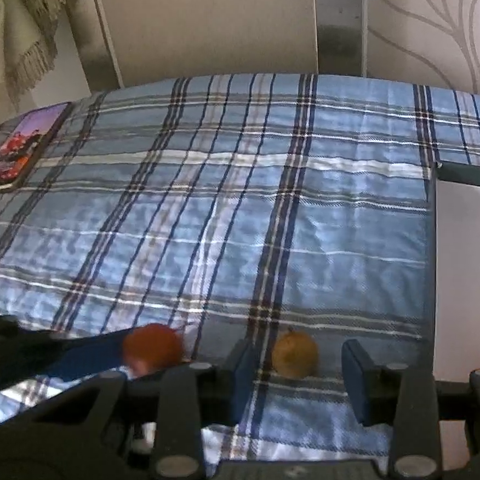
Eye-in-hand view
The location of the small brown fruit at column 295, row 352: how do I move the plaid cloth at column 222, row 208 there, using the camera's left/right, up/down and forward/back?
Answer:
right 51 mm; down 76 mm; back 97 mm
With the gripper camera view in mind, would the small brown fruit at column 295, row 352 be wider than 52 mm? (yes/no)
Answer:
no
